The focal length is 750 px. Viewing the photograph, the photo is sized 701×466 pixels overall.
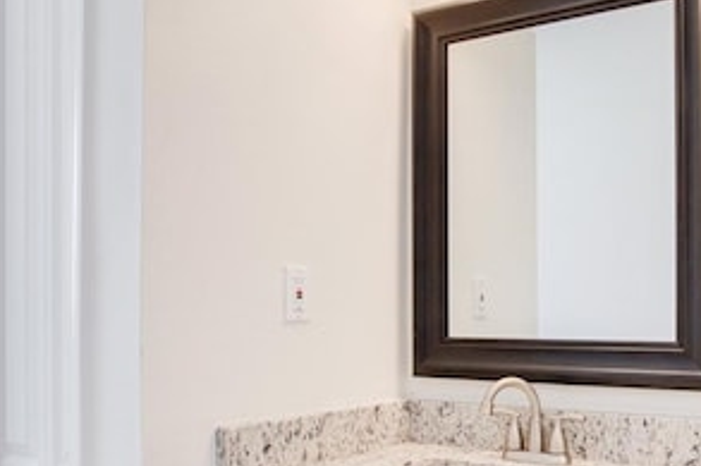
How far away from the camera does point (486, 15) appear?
179 cm

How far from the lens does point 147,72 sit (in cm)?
139

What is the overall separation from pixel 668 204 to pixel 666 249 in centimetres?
9

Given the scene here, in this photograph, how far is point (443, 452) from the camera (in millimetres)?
1638

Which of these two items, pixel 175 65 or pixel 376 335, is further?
pixel 376 335

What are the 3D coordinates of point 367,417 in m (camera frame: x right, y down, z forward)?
(0.04, 0.42, 1.70)

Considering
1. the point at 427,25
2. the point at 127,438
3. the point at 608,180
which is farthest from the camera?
the point at 427,25

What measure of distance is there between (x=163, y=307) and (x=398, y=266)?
25.7 inches

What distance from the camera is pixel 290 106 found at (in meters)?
1.61

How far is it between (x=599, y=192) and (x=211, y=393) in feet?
2.95

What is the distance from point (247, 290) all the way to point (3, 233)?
627mm

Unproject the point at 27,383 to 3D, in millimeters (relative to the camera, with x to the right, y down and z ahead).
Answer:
(-659, 325, 1707)

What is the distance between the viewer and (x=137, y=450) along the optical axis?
1.33 m

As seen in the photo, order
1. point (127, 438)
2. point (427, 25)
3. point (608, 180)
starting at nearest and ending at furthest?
point (127, 438), point (608, 180), point (427, 25)

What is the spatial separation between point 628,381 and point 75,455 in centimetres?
106

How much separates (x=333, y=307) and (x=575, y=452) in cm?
61

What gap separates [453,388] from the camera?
69.1 inches

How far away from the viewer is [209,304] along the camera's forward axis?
1431mm

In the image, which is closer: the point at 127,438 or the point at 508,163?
the point at 127,438

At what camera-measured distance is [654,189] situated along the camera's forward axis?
1501mm

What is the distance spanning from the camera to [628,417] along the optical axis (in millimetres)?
1453

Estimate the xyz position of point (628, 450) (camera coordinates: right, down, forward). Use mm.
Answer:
(572, 450, 1441)

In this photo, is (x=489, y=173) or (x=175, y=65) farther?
(x=489, y=173)
